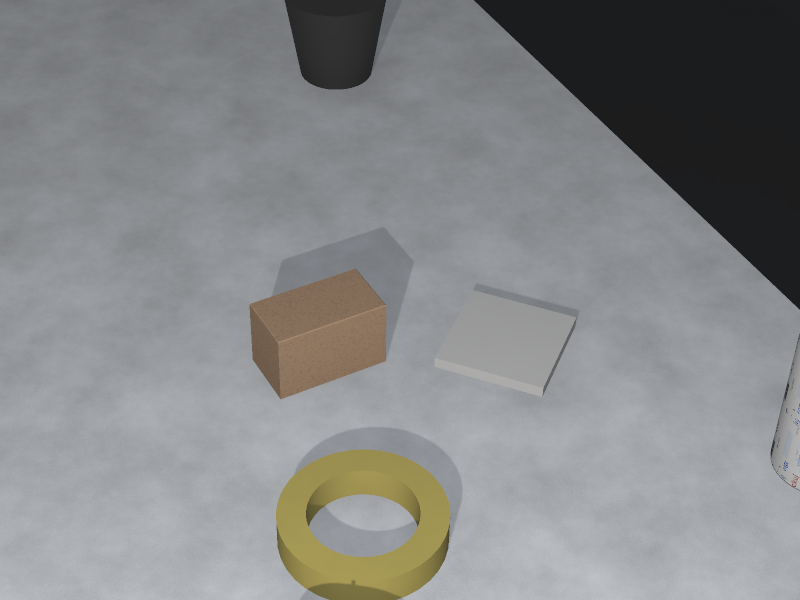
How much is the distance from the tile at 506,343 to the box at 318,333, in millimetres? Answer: Around 152 mm.
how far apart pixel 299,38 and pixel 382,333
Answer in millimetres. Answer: Roughly 389 mm.
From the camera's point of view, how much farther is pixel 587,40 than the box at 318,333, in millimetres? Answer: It's 1747 mm farther away.
